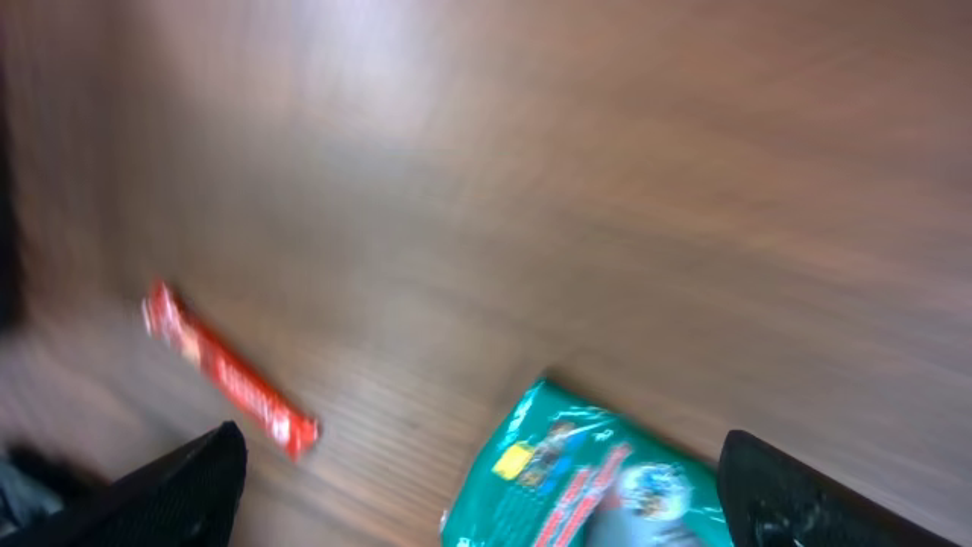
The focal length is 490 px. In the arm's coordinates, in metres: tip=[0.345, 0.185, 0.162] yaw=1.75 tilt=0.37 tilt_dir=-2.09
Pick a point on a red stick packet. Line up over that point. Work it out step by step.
Red stick packet: pixel (173, 325)
Spot straight below the gripper: (578, 277)
Offset right in the image ≈ -0.288 m
Offset up in the image ≈ -0.057 m
Image right, in the arm's axes = (cos(yaw), sin(yaw)) = (cos(1.75), sin(1.75)) = (-0.178, 0.984)
Image up, in the arm's axes = (-sin(yaw), cos(yaw)) = (-0.984, -0.178)
Move = offset right * image right + offset up * image up = -0.288 * (-0.178, 0.984) + (-0.057) * (-0.984, -0.178) = (0.107, -0.273) m
New position = tip + move = (0.345, 0.185) + (0.107, -0.273) = (0.452, -0.088) m
Length of the move = sqrt(0.107^2 + (-0.273)^2) = 0.293 m
Lined up already (within 0.02 m)? 0.293 >= 0.02, so no
